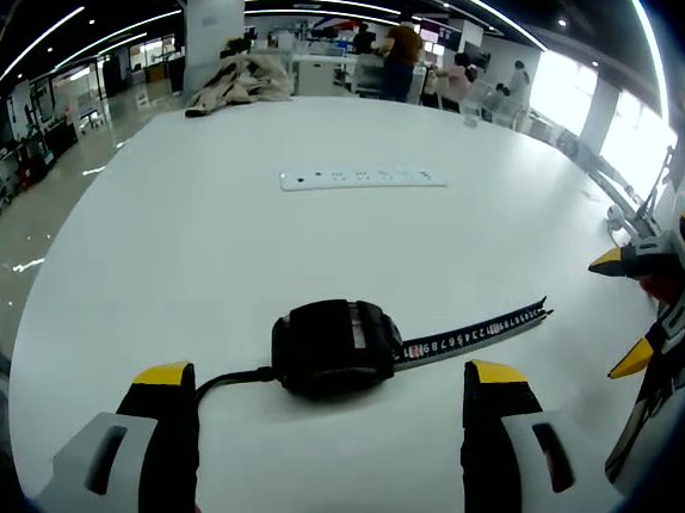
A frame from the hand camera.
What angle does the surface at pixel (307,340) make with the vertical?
60°
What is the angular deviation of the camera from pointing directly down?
42°
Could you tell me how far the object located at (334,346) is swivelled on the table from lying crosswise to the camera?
9°
